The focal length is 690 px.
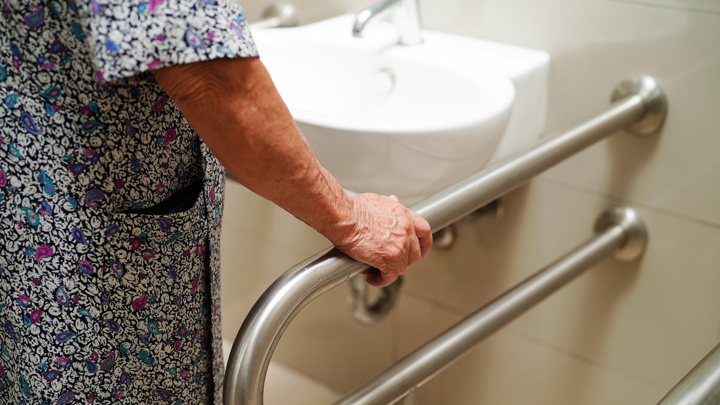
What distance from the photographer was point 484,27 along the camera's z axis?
1074 mm

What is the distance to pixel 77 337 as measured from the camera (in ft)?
1.99

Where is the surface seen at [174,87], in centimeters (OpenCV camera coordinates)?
(-13, -8, 47)

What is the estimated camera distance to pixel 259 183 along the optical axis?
52 centimetres

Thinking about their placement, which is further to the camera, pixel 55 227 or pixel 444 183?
pixel 444 183

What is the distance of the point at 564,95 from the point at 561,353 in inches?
17.7

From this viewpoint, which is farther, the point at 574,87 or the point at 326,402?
the point at 326,402

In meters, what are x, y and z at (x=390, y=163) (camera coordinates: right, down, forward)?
(0.04, -0.05, 0.81)

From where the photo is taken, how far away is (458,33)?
1.11m

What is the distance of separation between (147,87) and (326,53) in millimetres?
568

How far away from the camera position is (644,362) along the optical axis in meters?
1.10

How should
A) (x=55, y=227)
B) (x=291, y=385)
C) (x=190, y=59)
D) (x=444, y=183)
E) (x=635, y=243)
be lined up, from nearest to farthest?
(x=190, y=59)
(x=55, y=227)
(x=444, y=183)
(x=635, y=243)
(x=291, y=385)

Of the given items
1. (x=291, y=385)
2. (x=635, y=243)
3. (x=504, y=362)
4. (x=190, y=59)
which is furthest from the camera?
(x=291, y=385)

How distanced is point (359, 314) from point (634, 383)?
489mm

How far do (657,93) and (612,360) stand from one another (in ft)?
1.47

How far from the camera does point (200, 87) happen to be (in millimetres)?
469

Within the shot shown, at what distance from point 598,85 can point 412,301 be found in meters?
0.56

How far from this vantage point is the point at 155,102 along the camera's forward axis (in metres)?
0.57

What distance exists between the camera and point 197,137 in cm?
62

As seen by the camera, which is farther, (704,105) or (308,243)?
(308,243)

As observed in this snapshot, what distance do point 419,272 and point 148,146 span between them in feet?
2.66

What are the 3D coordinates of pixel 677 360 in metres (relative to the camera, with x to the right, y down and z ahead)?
(0.49, 0.24, 1.07)

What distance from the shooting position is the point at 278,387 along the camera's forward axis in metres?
1.51
